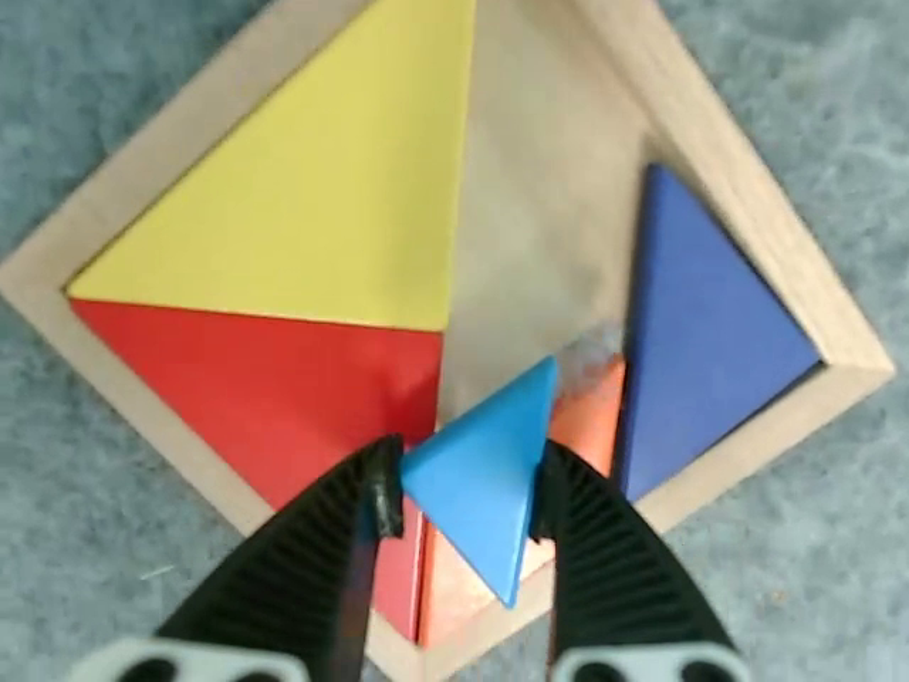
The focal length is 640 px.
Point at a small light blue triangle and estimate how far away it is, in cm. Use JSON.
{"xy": [469, 476], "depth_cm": 11.2}
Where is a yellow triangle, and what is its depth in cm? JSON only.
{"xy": [317, 213], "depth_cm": 11.1}
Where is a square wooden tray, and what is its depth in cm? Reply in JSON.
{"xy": [588, 91], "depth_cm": 11.3}
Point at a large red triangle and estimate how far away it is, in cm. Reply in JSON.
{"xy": [286, 397], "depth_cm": 11.9}
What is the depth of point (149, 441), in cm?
12.3
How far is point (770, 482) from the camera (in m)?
0.136
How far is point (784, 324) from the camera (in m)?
0.118
